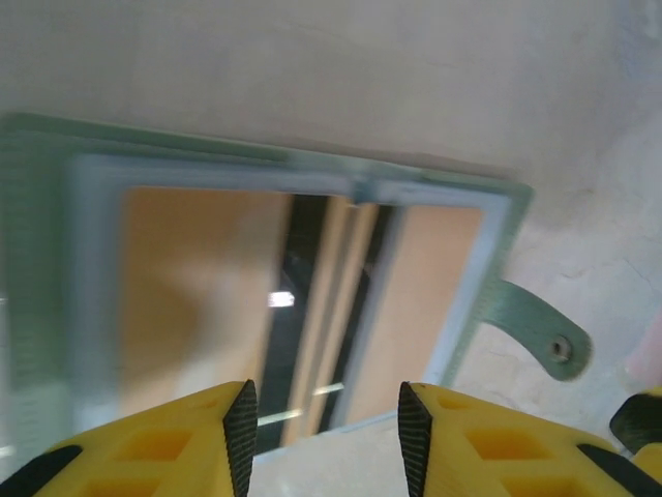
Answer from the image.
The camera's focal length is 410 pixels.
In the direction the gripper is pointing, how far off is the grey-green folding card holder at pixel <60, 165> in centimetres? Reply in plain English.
The forward offset of the grey-green folding card holder at pixel <60, 165> from the gripper's fingertips along the gripper's axis is 0.8 centimeters.
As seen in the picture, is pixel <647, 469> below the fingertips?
Yep.
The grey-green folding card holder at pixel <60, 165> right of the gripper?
Nope
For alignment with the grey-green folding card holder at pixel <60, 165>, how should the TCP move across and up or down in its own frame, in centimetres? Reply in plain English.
The in-plane displacement from the gripper axis to the grey-green folding card holder at pixel <60, 165> amounts to 5.1 centimeters to the left and 5.3 centimeters up.
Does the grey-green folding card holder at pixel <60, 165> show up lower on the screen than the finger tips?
Nope.
